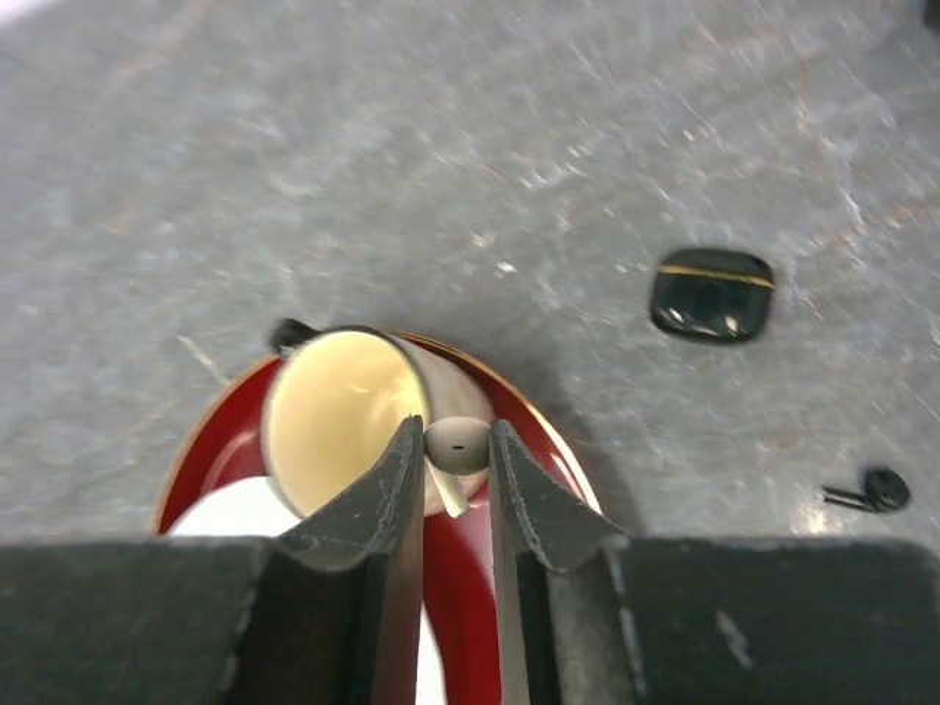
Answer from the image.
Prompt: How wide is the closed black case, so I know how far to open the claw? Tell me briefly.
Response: The closed black case: about 5.1 cm.

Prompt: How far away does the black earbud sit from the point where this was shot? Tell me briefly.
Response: I'd estimate 23.5 cm.

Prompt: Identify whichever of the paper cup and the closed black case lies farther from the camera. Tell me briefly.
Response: The more distant is the paper cup.

